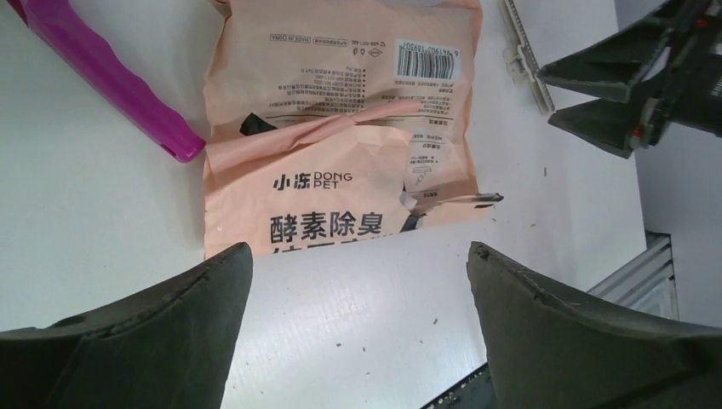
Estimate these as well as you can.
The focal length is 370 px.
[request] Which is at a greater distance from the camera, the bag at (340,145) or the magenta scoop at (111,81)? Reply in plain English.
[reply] Of the bag at (340,145) and the magenta scoop at (111,81), the more distant from the viewpoint is the bag.
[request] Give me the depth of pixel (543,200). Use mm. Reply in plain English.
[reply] Pixel (543,200) lies at roughly 464mm from the camera.
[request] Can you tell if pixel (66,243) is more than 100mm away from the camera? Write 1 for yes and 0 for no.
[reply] 1
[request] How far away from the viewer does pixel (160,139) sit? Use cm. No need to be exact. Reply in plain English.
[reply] Pixel (160,139) has a depth from the camera of 25cm.
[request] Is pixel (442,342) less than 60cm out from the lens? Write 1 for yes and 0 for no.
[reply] 1
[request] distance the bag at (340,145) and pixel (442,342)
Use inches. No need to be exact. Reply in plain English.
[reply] The real-world distance between the bag at (340,145) and pixel (442,342) is approximately 10in.
